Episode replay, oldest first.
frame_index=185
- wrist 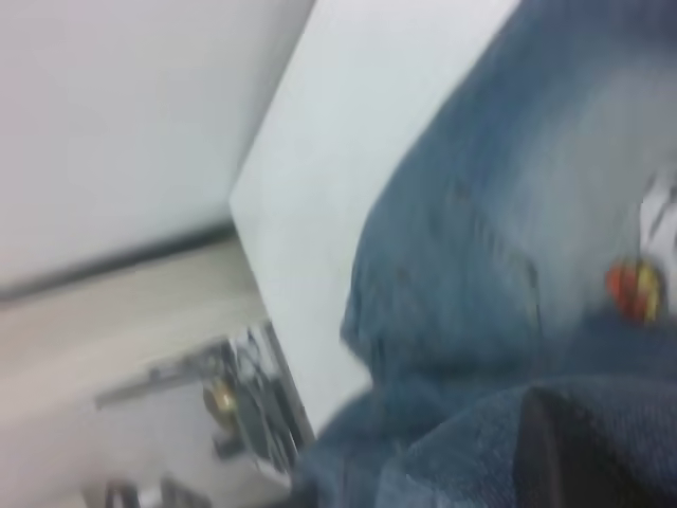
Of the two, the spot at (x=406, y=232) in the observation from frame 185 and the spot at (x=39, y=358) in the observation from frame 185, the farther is the spot at (x=39, y=358) in the observation from frame 185.
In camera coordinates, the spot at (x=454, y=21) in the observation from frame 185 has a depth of 0.34 meters.
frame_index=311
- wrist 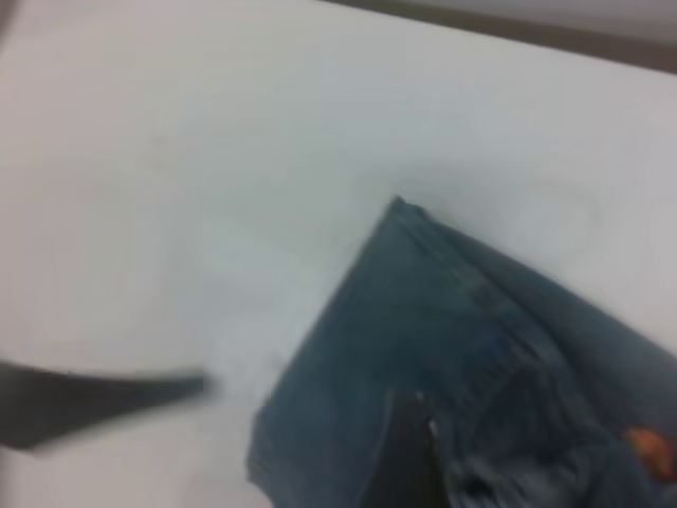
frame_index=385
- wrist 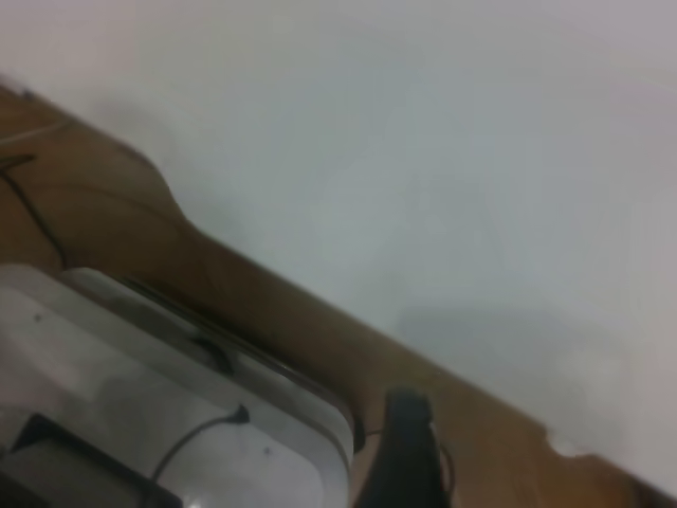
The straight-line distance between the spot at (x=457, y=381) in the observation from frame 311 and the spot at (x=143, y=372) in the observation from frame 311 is 0.27 meters.
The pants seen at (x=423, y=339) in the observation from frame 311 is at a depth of 0.39 meters.
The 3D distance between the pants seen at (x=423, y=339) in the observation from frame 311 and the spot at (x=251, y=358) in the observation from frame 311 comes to 0.14 meters.
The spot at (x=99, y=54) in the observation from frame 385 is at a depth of 0.41 meters.
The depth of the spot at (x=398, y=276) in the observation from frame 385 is 0.39 meters.
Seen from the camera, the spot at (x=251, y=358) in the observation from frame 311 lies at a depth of 0.46 meters.
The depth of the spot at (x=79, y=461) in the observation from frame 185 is 3.25 meters.
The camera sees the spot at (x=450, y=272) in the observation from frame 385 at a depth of 0.39 meters.
